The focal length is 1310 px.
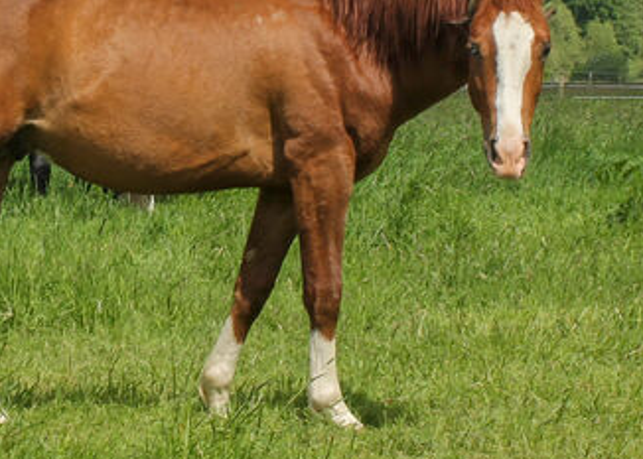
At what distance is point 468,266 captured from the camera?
8.19m

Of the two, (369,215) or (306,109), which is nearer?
(306,109)

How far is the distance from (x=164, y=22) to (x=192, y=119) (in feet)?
1.32

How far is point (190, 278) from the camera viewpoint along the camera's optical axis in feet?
25.8

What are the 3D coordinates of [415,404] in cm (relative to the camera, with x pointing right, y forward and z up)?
(39, 571, -75)

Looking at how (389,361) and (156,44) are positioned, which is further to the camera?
(389,361)

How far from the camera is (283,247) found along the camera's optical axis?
5.59 m

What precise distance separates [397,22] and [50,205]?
516cm

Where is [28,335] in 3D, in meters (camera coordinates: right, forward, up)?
(-1.55, 6.86, -0.57)

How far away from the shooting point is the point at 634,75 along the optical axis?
2537 inches

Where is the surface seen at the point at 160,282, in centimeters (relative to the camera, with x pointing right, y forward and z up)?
(-94, 764, -31)

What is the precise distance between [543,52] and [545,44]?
51 mm

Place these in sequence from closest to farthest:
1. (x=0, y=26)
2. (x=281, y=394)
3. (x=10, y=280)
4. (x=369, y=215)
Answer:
(x=0, y=26)
(x=281, y=394)
(x=10, y=280)
(x=369, y=215)

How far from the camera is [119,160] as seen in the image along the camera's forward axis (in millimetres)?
5086

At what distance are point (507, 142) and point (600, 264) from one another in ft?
12.2

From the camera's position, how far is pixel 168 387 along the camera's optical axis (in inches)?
230

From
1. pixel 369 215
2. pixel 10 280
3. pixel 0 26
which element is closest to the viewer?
pixel 0 26

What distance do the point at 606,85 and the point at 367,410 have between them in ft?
142

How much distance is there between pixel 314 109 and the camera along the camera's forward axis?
205 inches

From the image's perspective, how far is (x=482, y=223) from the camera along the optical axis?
9.35 meters

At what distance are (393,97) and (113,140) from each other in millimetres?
1185

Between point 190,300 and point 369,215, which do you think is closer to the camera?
point 190,300

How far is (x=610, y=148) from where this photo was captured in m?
12.0
